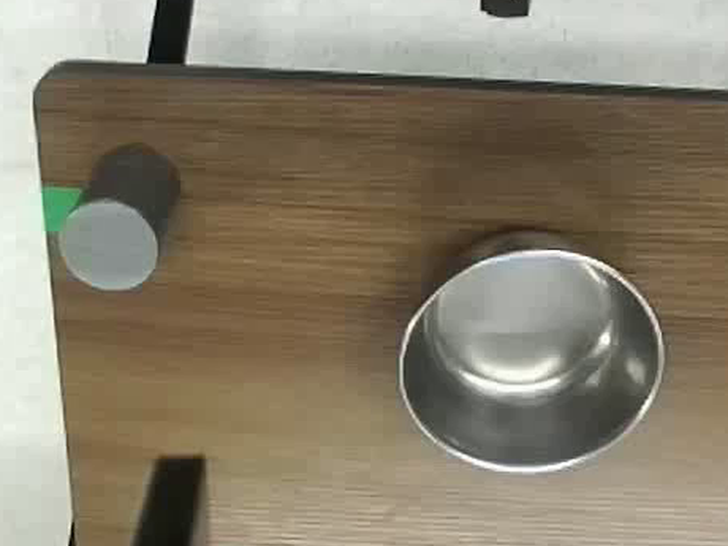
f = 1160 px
Q: Which is further into the scene, the spot at 687,7 or the brown wooden table at 288,483?
A: Comparing how far the spot at 687,7 and the brown wooden table at 288,483 are from the camera, the farther is the spot at 687,7.
Q: Range to the silver bowl at 532,356? I need it in cm.
A: The image puts the silver bowl at 532,356 at a depth of 58.0 centimetres.
Q: For this image, determine the depth of the spot at 473,296. I need it in cm.
A: From the viewpoint of this photo, the spot at 473,296 is 56.6 centimetres away.
Q: need distance the silver bowl at 532,356 to the brown wooden table at 288,483
I need it in cm.
A: As the crow flies, the silver bowl at 532,356 to the brown wooden table at 288,483 is 15.1 centimetres.
